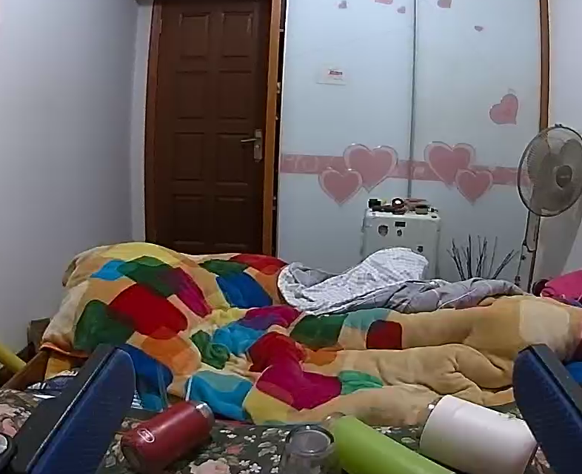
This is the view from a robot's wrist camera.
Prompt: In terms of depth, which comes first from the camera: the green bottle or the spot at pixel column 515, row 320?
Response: the green bottle

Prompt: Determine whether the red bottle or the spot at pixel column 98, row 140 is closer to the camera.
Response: the red bottle

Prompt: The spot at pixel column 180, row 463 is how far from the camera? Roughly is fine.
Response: 507 mm

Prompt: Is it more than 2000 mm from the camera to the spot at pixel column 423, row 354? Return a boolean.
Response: false

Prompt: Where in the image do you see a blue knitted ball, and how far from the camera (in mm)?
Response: not visible

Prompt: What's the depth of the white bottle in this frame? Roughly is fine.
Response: 443 mm

